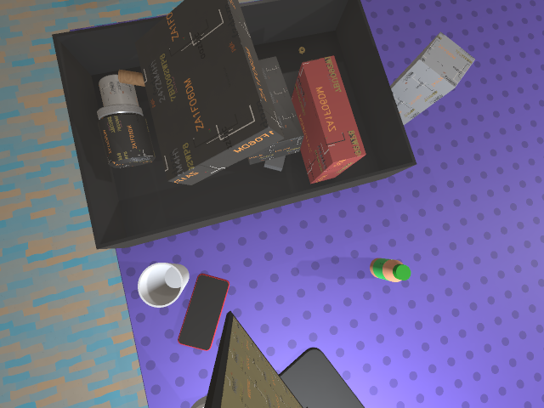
I'd like the distance from the camera to the phone seen at (203, 312). 567 mm
I'd like the distance from the camera to the bottle seen at (389, 269). 548 mm
I'd like the distance from the camera to the cup seen at (162, 283). 556 mm
